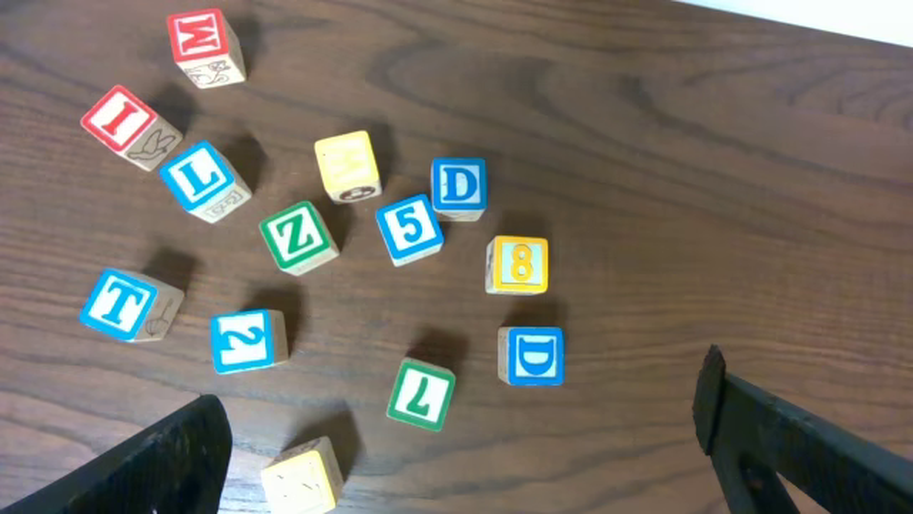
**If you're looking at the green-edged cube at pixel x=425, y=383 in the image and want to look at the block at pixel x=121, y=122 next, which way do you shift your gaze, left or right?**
Left.

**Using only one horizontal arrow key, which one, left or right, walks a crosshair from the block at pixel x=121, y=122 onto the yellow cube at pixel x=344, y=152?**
Right.

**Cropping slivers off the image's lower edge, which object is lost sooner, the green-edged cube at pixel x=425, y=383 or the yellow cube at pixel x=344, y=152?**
The green-edged cube.

